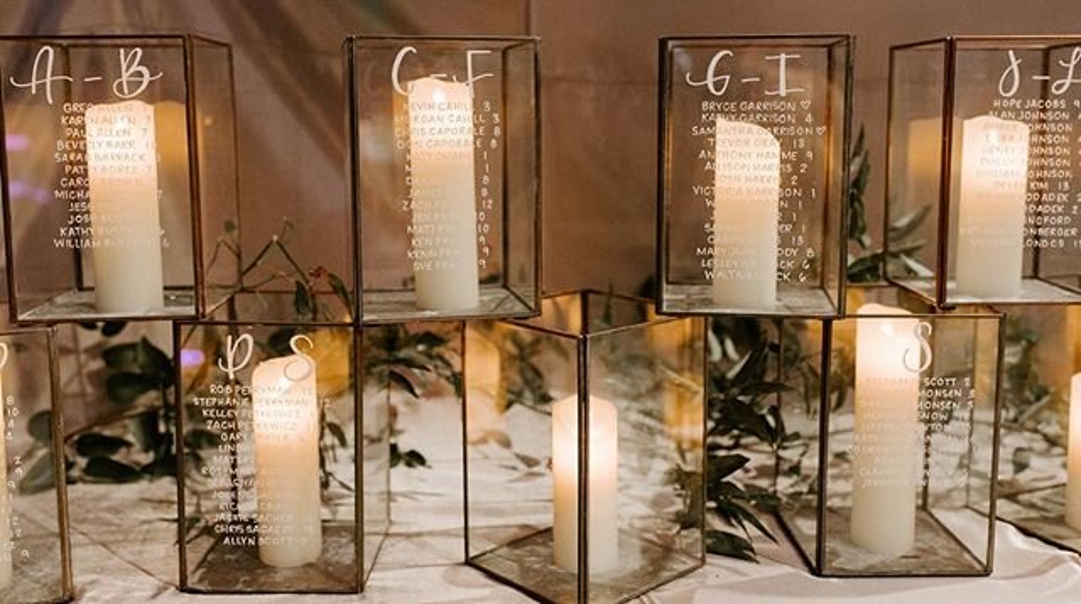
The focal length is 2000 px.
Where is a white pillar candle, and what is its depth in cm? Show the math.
Pixel: (885, 432)
Edges: (884, 554), (885, 306)
Apparent size = sqrt((885 - 884)^2 + (554 - 306)^2) = 248 px
True size: about 21.4 cm
Distance from the camera = focal length * true size / apparent size = 2000 * 21.4 / 248 = 172.6 cm
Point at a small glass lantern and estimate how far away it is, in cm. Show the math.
Pixel: (276, 453)
Edges: (259, 294), (293, 591)
Apparent size = sqrt((293 - 259)^2 + (591 - 294)^2) = 299 px
True size: about 25.6 cm
Distance from the camera = focal length * true size / apparent size = 2000 * 25.6 / 299 = 171.2 cm
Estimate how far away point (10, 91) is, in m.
1.666
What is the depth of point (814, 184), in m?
1.683
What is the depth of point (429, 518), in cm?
189.3
